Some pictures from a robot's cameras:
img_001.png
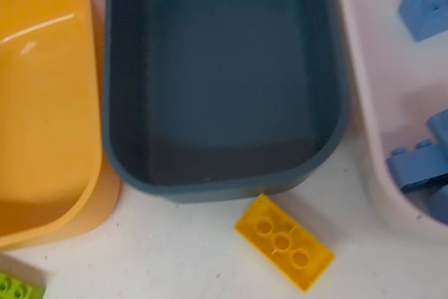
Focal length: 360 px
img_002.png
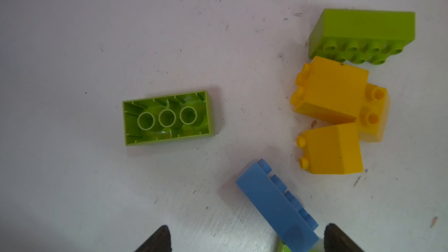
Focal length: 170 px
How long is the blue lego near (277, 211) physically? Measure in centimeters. 6.5cm
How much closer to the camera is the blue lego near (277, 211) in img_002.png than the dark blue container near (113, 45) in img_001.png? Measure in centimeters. 16.2cm
